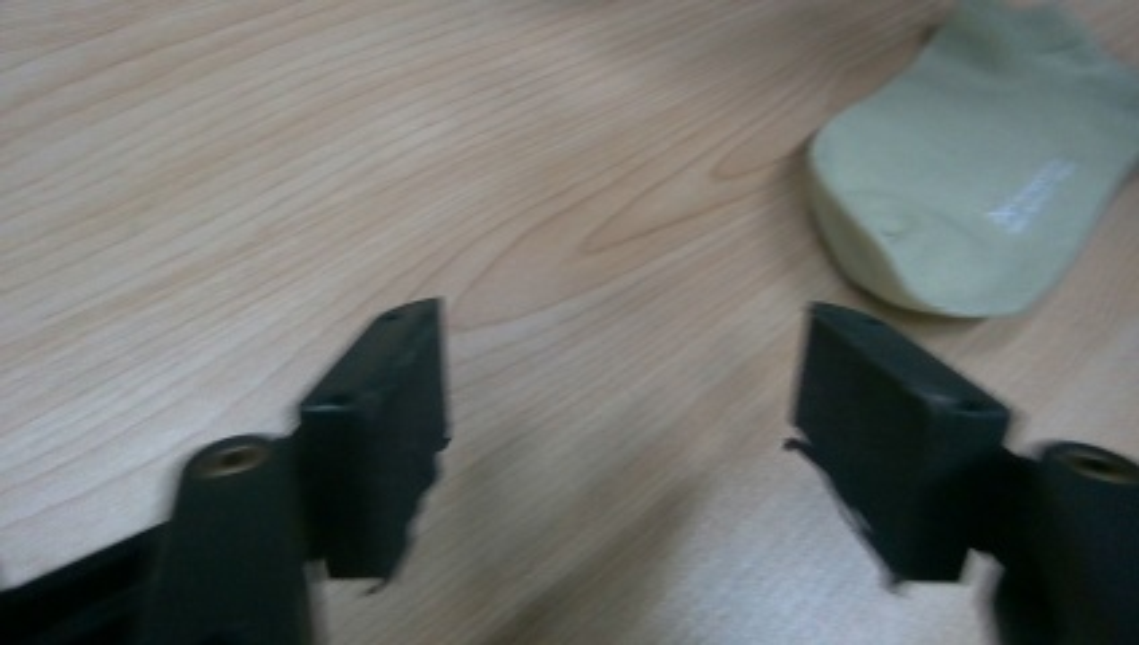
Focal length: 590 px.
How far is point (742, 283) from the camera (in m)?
0.151
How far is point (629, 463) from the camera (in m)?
0.123
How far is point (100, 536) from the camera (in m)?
0.103
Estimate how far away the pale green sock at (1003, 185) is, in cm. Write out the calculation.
Real size ≈ 8.1 cm
Opposite edges: (897, 79), (1073, 255)
Apparent size = √((1073 - 897)² + (255 - 79)²) = 249 px
Distance from the camera = focal length × real size / apparent size = 590 × 8.1 / 249 = 19.2 cm
